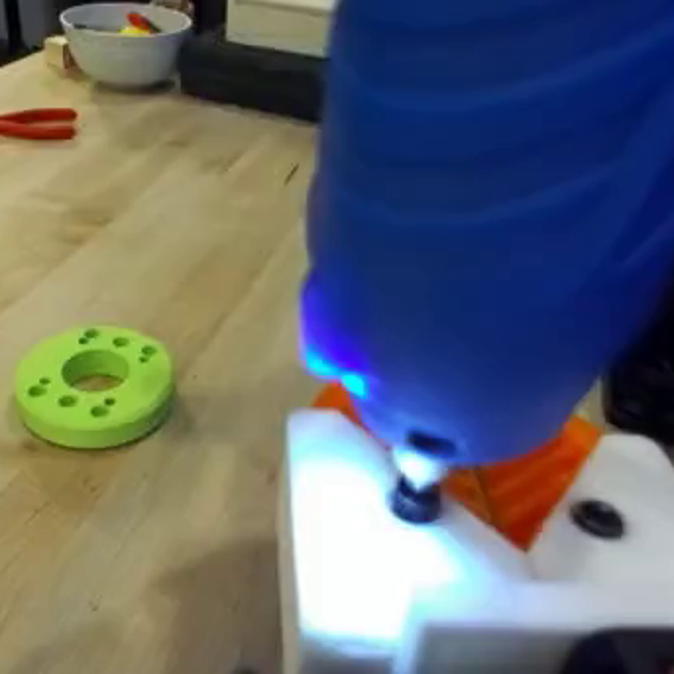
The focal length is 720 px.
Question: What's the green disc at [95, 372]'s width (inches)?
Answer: It measures about 3.3 in.

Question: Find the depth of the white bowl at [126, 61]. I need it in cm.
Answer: I'd estimate 80.9 cm.

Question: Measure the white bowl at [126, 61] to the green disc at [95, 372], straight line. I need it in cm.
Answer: approx 51.0 cm

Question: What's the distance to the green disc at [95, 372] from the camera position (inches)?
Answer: About 16.5 in from the camera.

